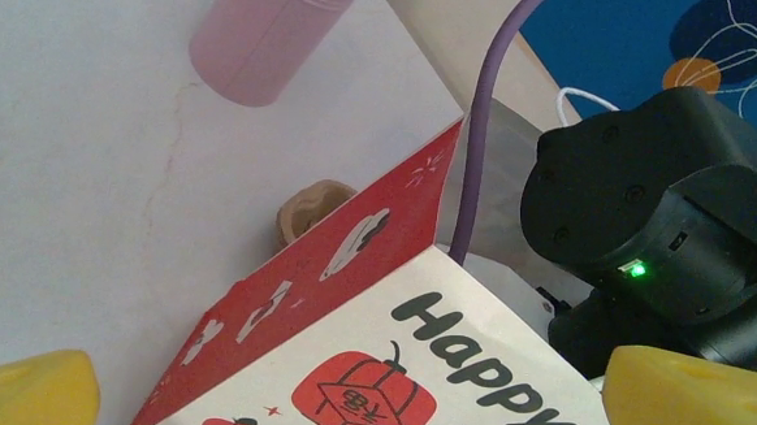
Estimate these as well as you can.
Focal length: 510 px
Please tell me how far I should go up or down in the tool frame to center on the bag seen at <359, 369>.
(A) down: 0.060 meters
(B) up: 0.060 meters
(A) down: 0.060 meters
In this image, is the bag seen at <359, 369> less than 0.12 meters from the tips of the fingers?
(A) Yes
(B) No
(A) Yes
